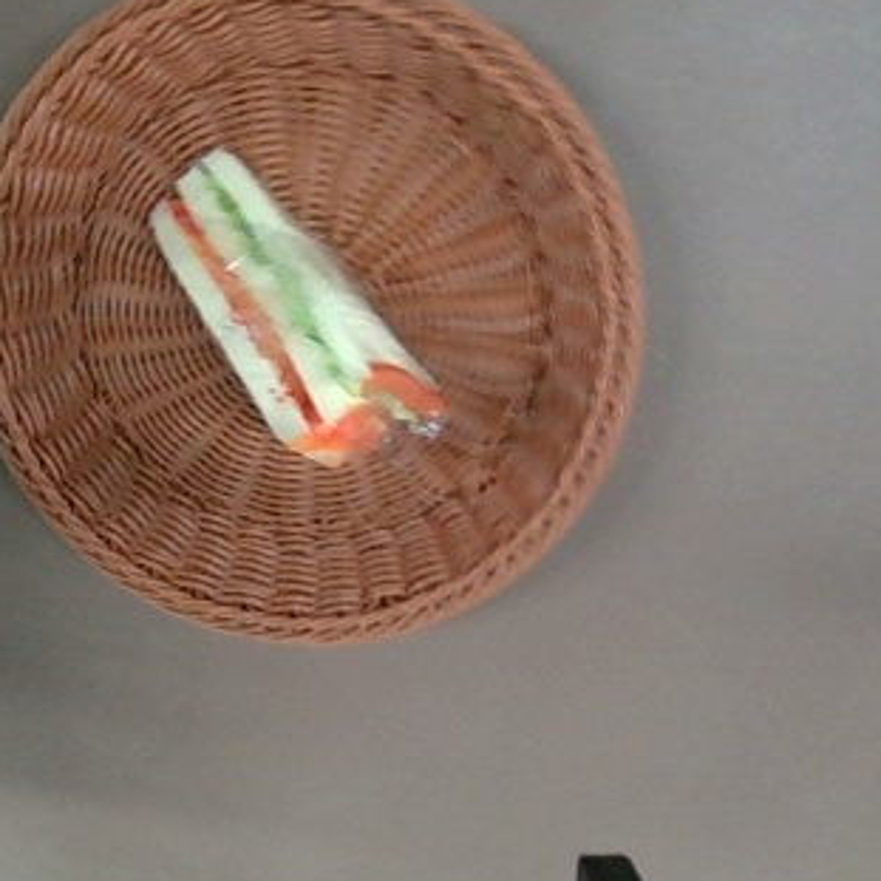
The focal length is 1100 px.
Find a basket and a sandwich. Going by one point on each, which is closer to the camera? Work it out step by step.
Basket: pixel (109, 516), depth: about 51.7 cm
Sandwich: pixel (296, 313), depth: about 42.2 cm
Compare the depths: 42.2 < 51.7
Answer: sandwich
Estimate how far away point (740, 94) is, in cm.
47.8
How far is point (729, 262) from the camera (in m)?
0.503
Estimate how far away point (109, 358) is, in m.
0.521
